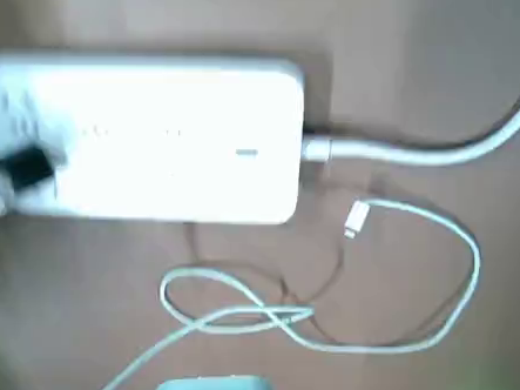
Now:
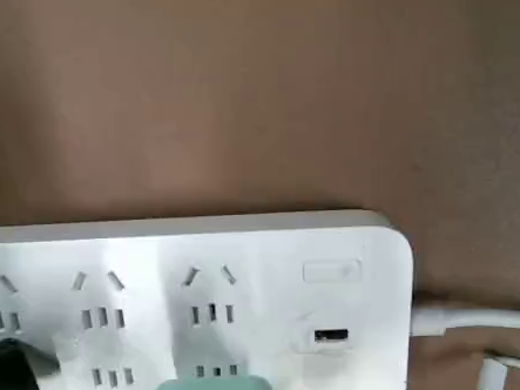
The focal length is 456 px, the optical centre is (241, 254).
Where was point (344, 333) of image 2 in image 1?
[255, 152]
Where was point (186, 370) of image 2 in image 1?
[150, 169]
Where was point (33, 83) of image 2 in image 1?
out of view
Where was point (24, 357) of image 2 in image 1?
[43, 151]
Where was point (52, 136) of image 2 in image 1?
out of view
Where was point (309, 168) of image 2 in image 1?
[244, 26]
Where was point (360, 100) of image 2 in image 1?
out of view
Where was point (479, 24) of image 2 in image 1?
out of view
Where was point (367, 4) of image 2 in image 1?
out of view
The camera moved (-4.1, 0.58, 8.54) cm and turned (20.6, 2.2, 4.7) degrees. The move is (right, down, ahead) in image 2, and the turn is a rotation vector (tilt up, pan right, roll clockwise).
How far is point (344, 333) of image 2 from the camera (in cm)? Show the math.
Same point in image 1: (255, 152)
Lens distortion: small
Corrected for the turn = (255, 152) rotated by (-20.6, -2.2, -4.7) degrees = (236, 318)
Parallax in x = 236 - 344 = -108 px
Pixels from centre = 236 - 241 = -5 px
Depth = (focal length · move right - pixels from centre · move ahead) / parallax = (456 · (-4.1) - (-5) · 8.54) / (-108) = (-1869.6 - (-42.7)) / (-108) = -1826.9 / (-108) = 16.9 cm
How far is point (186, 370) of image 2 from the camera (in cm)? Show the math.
Same point in image 1: (150, 169)
Lens distortion: small
Corrected for the turn = (150, 169) rotated by (-20.6, -2.2, -4.7) degrees = (131, 343)
Parallax in x = 131 - 186 = -55 px
Pixels from centre = 131 - 241 = -110 px
Depth = (focal length · move right - pixels from centre · move ahead) / parallax = (456 · (-4.1) - (-110) · 8.54) / (-55) = (-1869.6 - (-939.4)) / (-55) = -930.2 / (-55) = 16.9 cm
